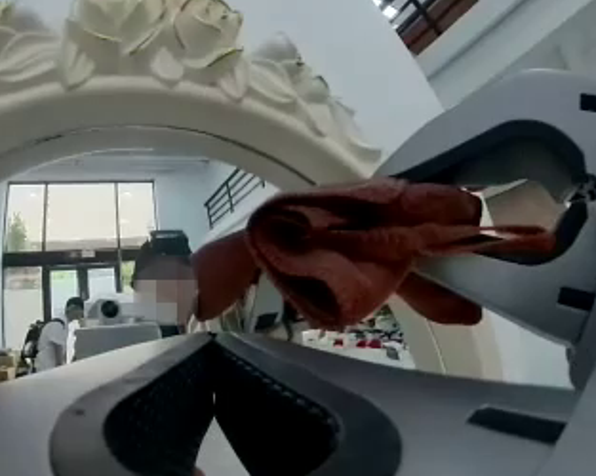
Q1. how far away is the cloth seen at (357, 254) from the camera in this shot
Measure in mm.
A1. approx. 104 millimetres

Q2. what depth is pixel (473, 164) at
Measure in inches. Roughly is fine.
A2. approx. 5 inches

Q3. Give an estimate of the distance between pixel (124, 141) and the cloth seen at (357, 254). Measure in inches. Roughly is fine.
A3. approx. 6 inches

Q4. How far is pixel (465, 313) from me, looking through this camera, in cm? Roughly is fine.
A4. approx. 12 centimetres

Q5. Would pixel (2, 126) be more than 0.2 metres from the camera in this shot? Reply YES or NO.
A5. NO

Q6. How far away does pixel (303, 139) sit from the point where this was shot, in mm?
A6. approx. 175 millimetres

